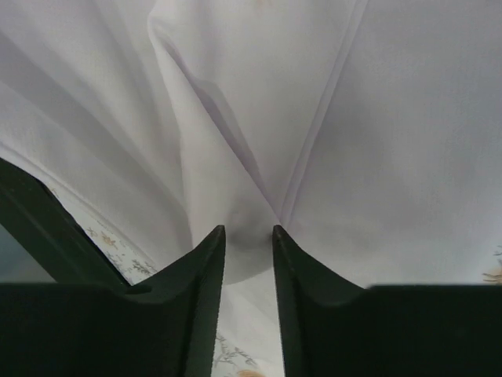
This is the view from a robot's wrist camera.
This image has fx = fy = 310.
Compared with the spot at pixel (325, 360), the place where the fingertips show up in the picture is higher.
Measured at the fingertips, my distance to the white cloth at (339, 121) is 65 mm.
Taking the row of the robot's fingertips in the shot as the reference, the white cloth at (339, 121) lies above it.
